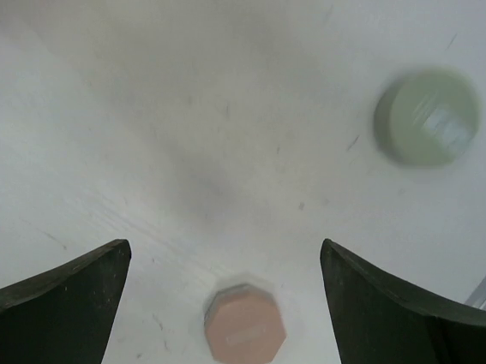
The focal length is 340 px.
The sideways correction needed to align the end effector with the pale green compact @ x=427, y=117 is 15 centimetres right.
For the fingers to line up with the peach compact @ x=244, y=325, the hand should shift 1 centimetre right.
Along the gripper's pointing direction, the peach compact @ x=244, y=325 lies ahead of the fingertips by 2 centimetres.
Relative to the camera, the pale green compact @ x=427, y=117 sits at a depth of 26 centimetres.
